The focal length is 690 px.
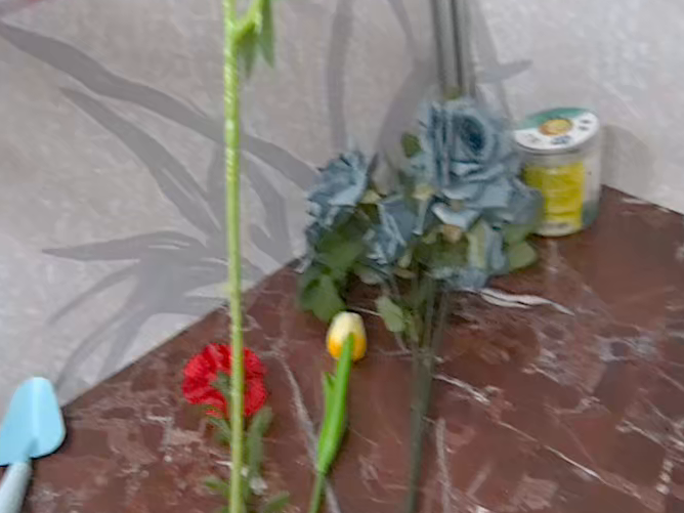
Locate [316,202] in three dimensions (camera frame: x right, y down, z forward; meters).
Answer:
(-0.026, -0.042, 0.674)

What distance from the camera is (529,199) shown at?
64.4 cm

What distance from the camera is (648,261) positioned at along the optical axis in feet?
2.134

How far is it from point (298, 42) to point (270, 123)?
8.1 centimetres

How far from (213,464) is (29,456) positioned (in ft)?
0.611

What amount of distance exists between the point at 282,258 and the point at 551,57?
0.360m

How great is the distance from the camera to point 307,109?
81.4cm

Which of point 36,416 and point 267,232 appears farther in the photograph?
point 267,232

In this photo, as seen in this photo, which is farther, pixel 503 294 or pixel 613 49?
pixel 613 49

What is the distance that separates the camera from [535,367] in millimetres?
575

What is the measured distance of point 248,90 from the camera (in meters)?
0.765

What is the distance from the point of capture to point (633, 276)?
0.641 metres

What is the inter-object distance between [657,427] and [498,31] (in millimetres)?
479

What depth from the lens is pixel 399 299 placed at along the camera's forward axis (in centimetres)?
64.3

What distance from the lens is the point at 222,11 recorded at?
0.725 metres

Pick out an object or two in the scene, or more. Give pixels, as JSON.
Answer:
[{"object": "long stem", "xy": [237, 471]}]

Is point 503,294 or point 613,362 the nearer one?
point 613,362

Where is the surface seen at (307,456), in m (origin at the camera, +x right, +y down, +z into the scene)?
(-0.029, 0.154, 0.547)
